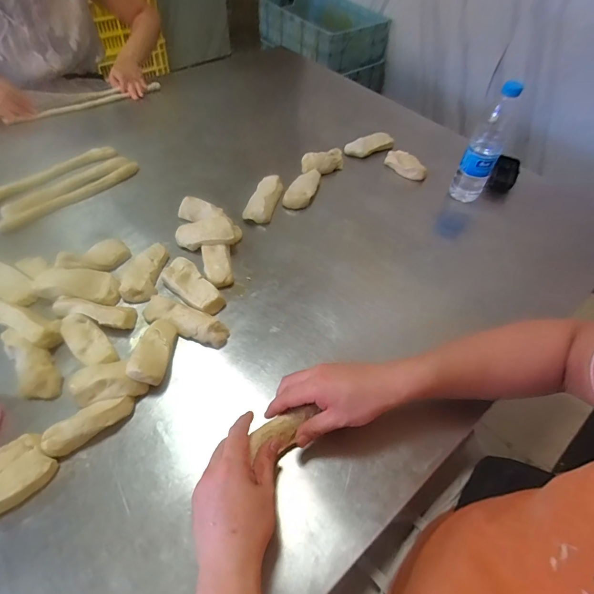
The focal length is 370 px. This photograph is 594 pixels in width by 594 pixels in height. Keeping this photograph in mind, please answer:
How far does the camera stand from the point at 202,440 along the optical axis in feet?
1.58

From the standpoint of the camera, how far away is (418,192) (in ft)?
2.62

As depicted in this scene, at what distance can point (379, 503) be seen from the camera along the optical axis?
0.44 metres

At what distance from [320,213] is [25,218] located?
0.55 meters

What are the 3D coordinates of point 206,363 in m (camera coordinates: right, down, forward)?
(-0.135, 0.100, 0.558)

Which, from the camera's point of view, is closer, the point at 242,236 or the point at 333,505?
the point at 333,505

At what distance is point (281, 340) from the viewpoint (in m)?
0.58

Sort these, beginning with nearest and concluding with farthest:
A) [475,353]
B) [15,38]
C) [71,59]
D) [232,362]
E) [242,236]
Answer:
1. [475,353]
2. [232,362]
3. [242,236]
4. [15,38]
5. [71,59]

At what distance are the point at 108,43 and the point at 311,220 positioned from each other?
5.779ft

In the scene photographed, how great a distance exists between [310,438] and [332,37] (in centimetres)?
134.5

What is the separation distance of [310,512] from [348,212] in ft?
1.74

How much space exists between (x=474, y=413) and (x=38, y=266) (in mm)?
708

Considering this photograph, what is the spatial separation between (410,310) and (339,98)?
2.258ft

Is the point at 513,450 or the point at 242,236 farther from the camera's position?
the point at 513,450

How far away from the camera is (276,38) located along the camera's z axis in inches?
61.85

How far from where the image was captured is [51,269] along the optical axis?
594 mm

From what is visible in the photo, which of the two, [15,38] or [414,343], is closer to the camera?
[414,343]

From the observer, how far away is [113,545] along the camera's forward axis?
0.41 metres

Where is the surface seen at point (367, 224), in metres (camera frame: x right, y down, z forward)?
(0.140, -0.143, 0.737)

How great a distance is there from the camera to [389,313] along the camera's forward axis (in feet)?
2.02

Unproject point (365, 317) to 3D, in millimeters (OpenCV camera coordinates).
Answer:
(111, 34, 606)

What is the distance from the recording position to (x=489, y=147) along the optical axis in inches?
27.00

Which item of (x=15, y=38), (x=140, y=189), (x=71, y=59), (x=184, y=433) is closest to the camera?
(x=184, y=433)
